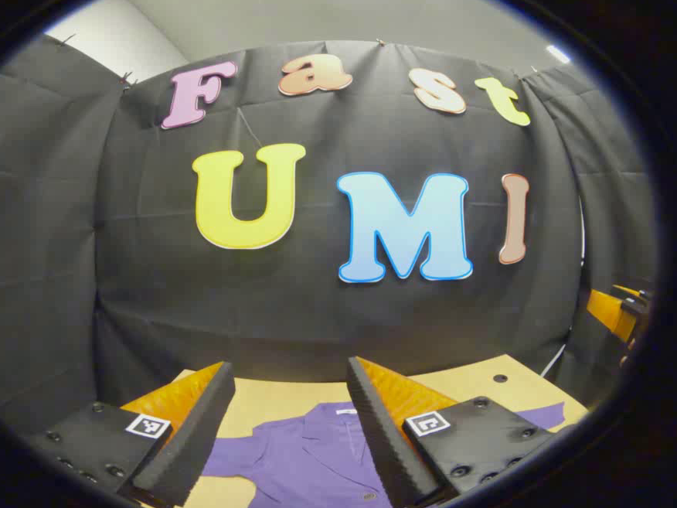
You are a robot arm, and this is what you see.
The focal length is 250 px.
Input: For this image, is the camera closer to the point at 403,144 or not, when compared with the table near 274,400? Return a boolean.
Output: false
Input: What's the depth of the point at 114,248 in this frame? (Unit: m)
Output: approximately 0.633 m
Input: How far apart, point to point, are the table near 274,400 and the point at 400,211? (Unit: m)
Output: approximately 0.695 m
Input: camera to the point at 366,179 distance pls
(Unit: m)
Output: approximately 0.664 m
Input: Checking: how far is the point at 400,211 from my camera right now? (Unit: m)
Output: approximately 0.663 m
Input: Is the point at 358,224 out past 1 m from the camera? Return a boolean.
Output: false
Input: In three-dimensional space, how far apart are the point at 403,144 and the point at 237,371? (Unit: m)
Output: approximately 0.941 m
